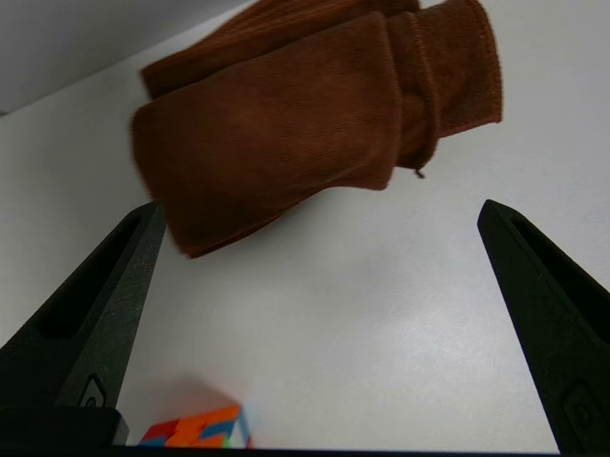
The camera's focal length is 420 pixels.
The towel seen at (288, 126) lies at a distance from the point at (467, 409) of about 19.7 cm.
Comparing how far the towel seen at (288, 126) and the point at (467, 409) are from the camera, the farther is the point at (467, 409).
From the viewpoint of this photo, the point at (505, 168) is 25.7 cm away.
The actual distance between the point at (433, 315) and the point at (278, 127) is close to 15.0 cm.
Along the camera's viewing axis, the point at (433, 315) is 25.1 cm out.
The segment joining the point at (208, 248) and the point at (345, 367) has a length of 11.7 cm.
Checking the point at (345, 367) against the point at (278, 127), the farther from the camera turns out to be the point at (345, 367).
